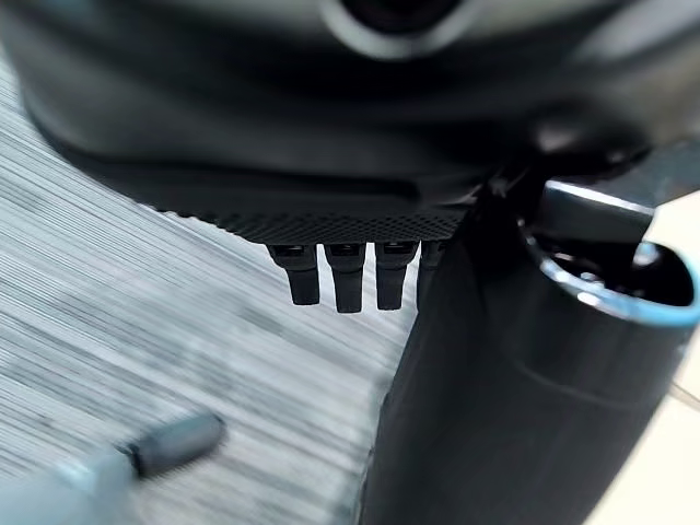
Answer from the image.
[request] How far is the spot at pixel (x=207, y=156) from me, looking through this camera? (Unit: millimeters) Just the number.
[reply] 59
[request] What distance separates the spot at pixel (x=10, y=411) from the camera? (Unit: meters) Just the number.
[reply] 0.481
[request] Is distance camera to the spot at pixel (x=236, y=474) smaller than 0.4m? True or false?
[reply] false
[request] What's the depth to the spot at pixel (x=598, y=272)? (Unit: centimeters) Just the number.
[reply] 6.2
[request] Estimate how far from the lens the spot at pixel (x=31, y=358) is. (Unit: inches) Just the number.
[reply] 19.6
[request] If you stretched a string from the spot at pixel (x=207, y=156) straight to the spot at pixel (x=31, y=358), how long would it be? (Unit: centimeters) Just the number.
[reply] 66.7
